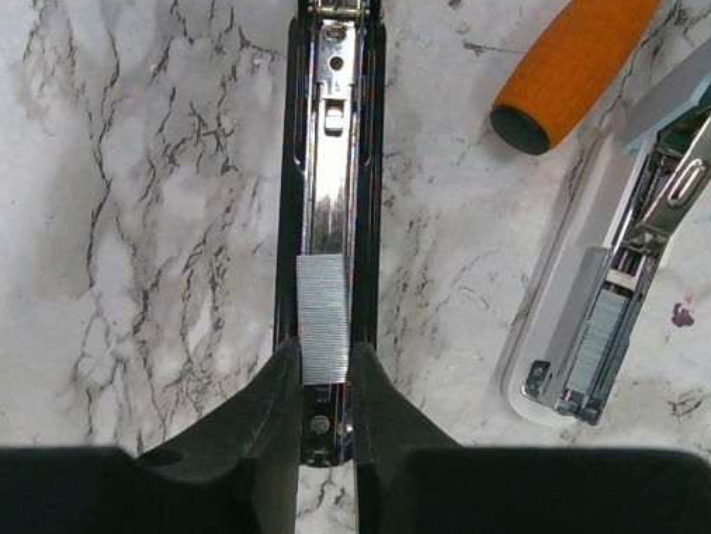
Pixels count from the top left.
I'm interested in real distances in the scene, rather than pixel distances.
I'm wondering how far the point at (94, 73) is from the point at (339, 142).
Answer: roughly 90 mm
If you stretched a string from the point at (368, 409) straight to the point at (675, 418), how long would it be?
Answer: Just about 162 mm.
how far away is the point at (239, 405) from the camera in this shot
Answer: I'd say 98 mm.
